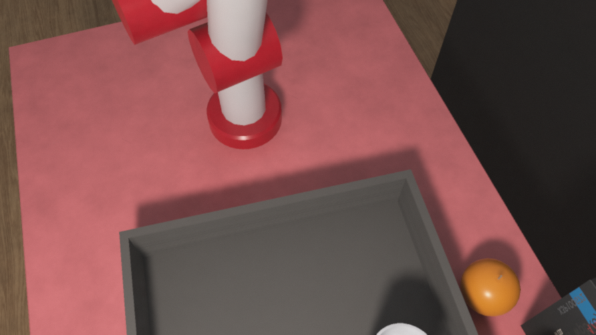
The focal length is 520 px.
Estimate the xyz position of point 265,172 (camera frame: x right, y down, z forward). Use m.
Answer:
(-0.051, 0.008, 0.807)

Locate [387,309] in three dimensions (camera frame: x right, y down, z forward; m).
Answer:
(0.120, 0.190, 0.697)

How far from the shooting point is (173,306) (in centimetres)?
69.8

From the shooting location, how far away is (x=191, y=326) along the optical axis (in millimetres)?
685

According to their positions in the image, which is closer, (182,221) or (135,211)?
(182,221)

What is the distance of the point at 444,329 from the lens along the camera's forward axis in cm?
68.3

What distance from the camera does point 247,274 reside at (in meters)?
0.721

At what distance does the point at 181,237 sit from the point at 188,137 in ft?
0.641

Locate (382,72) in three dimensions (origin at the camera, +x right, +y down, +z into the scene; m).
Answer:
(0.148, -0.165, 0.909)

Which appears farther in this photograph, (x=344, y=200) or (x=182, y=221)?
(x=344, y=200)

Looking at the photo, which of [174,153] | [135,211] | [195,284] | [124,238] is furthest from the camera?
[174,153]

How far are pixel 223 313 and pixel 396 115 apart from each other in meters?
0.419

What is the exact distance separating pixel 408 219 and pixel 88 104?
1.820 ft

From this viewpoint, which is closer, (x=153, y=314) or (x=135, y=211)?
(x=153, y=314)

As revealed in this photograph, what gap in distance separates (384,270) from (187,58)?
0.505 metres

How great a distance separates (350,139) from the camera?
83.9 cm

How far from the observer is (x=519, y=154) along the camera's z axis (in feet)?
3.861

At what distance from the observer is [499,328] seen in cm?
68.7

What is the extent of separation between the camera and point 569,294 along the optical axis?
56.6 cm

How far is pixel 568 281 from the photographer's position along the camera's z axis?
1.134m

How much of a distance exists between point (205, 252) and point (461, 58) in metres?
0.876

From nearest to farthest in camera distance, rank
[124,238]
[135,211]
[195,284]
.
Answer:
[124,238]
[195,284]
[135,211]

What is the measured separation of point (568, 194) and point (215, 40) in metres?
0.795
